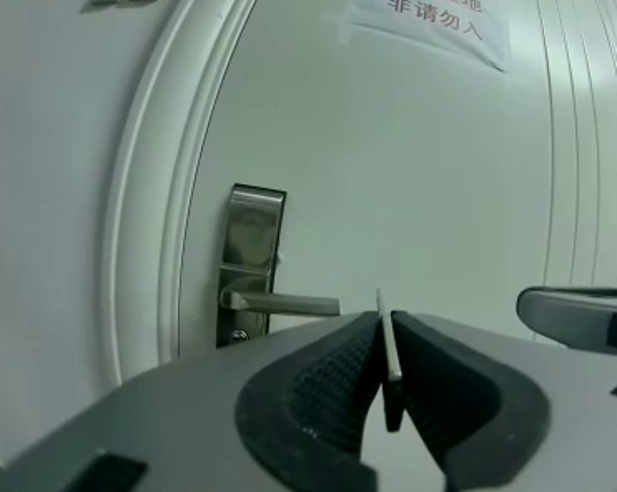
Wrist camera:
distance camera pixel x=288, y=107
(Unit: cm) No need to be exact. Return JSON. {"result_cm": 32}
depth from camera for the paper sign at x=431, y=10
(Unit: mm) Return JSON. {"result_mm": 275}
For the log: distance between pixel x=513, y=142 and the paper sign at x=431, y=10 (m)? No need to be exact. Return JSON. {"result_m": 0.28}
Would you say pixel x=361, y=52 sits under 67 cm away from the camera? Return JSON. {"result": true}
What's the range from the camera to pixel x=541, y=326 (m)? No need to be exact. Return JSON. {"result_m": 0.12}
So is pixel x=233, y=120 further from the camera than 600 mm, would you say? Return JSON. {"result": false}
